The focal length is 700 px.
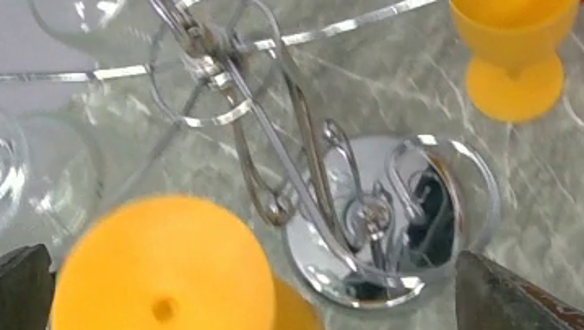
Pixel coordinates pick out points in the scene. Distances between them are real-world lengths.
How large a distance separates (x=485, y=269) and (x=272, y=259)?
0.457 meters

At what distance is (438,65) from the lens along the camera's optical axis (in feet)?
1.930

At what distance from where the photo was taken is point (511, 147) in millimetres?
552

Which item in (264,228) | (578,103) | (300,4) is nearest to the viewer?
(578,103)

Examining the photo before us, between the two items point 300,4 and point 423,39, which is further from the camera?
point 300,4

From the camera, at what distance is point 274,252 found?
1.902 ft

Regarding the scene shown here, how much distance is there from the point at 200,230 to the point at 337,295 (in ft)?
1.102

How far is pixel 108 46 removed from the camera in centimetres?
34.9

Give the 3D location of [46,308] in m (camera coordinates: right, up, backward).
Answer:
(-0.052, -0.030, -0.146)

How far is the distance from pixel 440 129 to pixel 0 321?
0.486 metres

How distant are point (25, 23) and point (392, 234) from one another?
0.366m

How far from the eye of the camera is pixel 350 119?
597 millimetres

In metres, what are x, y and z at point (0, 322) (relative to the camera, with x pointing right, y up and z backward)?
(-0.051, -0.028, -0.121)

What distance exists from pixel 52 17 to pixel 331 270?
309mm

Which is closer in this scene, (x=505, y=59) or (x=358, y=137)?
(x=505, y=59)

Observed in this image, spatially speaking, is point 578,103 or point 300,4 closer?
point 578,103

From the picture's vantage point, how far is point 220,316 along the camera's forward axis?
0.228 metres

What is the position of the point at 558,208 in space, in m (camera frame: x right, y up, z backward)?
(0.200, -0.033, -0.529)

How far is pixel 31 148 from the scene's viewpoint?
0.277 metres

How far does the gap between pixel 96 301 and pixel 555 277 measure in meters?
0.386

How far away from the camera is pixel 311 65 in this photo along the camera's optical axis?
623 millimetres

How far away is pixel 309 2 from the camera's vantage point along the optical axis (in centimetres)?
64.1

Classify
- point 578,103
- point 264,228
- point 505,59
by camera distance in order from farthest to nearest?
point 264,228
point 578,103
point 505,59
